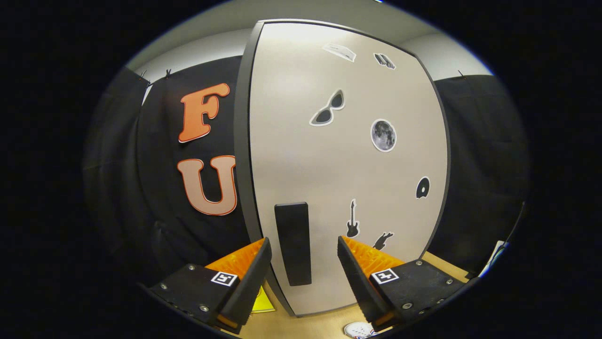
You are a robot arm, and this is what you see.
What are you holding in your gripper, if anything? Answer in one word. Nothing
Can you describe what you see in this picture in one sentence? A fisheye view shows my open gripper in front of a pale panel with a dark frame, decorated with stickers such as a moon, sunglasses and a guitar, beside dark cloth with orange letters on it.
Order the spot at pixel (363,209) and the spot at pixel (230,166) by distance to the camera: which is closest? the spot at pixel (363,209)
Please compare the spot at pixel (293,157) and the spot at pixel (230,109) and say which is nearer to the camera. the spot at pixel (293,157)
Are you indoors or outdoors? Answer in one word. Indoors
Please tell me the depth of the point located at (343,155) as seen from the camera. 0.158 meters
